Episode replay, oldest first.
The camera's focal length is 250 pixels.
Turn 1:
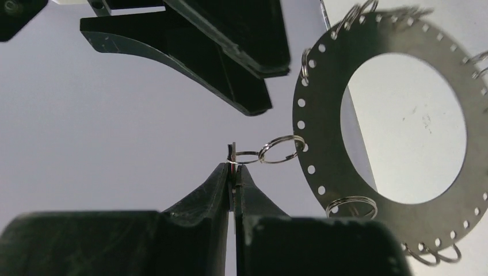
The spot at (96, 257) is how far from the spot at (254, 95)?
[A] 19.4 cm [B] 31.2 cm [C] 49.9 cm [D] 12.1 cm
D

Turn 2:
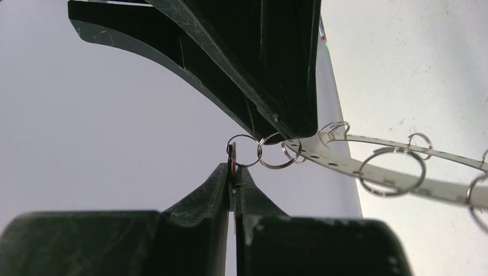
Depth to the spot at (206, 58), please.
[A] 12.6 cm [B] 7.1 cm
A

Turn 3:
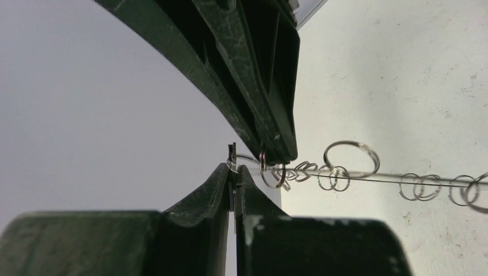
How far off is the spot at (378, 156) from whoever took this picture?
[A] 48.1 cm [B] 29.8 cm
A

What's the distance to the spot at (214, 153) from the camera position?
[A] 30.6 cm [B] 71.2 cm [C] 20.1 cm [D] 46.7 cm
B

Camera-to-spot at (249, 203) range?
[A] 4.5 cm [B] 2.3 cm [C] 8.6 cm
C

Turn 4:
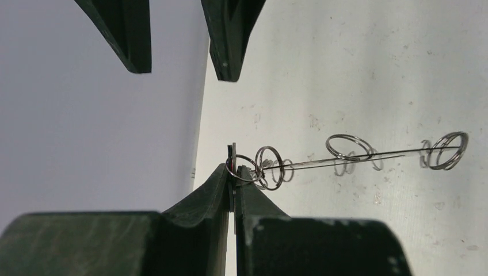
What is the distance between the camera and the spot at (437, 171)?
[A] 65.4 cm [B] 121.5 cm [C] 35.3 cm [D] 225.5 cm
C

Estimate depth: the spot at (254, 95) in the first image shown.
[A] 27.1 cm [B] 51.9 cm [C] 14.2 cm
C

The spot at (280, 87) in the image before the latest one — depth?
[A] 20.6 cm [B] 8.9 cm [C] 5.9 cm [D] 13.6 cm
D

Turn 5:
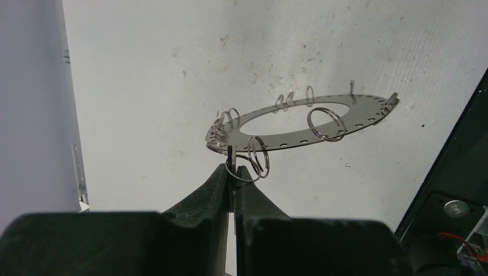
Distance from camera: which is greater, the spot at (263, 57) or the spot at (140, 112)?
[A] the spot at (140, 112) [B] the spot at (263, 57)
A

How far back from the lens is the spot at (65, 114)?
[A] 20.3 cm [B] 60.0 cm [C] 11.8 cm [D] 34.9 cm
B

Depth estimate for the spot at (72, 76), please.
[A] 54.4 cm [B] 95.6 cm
A

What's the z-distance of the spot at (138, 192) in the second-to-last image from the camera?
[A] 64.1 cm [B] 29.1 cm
A

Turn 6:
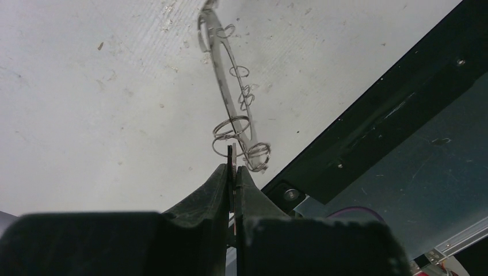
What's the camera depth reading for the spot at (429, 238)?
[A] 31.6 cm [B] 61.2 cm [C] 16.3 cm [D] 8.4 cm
B

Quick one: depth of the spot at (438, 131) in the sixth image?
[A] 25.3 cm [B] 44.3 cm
B

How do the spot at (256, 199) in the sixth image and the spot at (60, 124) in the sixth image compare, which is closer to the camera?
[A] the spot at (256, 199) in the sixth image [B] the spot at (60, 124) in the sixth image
A

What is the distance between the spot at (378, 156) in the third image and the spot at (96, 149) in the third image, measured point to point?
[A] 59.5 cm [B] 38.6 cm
A

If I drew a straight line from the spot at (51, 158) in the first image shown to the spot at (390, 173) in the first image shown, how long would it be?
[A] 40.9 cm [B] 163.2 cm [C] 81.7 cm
C

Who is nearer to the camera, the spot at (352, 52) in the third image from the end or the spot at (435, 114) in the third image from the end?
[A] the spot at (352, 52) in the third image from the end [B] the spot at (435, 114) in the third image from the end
B

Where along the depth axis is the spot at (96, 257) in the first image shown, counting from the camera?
3.0 cm

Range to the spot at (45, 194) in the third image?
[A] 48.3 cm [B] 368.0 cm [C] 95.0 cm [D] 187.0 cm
A

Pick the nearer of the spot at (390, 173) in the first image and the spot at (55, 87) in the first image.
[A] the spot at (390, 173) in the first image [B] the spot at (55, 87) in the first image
A

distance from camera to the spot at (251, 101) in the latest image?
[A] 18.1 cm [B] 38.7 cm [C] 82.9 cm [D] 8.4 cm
B

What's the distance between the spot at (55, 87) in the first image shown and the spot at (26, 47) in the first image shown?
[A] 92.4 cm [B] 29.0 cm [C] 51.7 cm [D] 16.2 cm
D

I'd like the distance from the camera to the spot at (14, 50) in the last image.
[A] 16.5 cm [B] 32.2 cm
B

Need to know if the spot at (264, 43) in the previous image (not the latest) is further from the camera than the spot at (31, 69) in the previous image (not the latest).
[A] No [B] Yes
A

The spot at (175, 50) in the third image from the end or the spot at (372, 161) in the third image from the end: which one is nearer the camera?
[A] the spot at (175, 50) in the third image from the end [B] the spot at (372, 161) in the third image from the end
B

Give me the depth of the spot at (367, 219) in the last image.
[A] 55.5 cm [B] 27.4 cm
A

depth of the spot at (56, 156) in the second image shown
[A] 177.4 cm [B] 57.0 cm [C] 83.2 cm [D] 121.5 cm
B

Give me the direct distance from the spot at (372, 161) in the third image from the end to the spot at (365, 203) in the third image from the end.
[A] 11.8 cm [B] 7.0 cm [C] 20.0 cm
B

